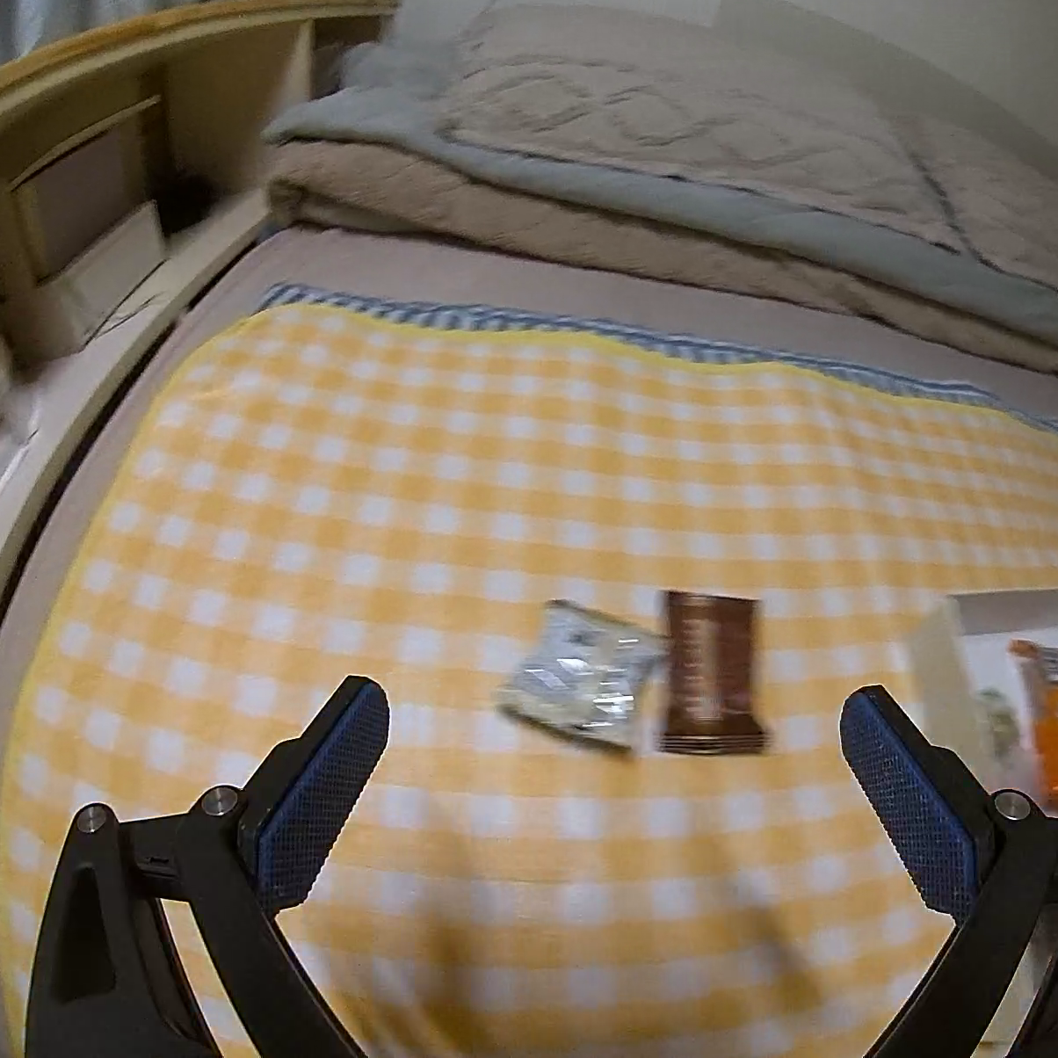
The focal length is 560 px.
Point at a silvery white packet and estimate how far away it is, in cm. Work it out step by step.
Pixel: (579, 690)
Opposite edges: (526, 653), (640, 695)
Apparent size = √((640 - 526)² + (695 - 653)²) = 121 px
Physical size ≈ 5.9 cm
Depth = focal length × physical size / apparent size = 560 × 5.9 / 121 = 27.3 cm
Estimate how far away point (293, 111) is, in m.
0.503
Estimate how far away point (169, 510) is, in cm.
26.7
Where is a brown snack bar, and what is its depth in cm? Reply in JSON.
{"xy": [711, 672], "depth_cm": 27.1}
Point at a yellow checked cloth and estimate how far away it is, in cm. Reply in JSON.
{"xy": [454, 496], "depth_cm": 31.7}
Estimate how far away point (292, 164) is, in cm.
51.1
